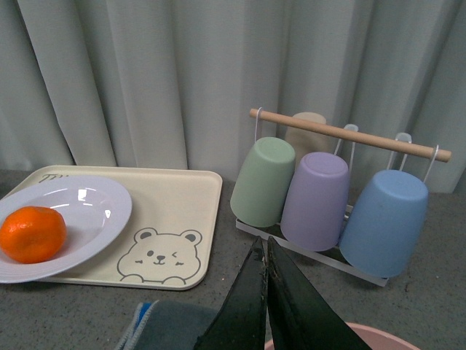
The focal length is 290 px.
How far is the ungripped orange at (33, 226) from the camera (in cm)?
37.8
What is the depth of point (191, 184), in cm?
57.1
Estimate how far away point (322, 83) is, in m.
0.469
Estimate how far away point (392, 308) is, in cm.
35.3
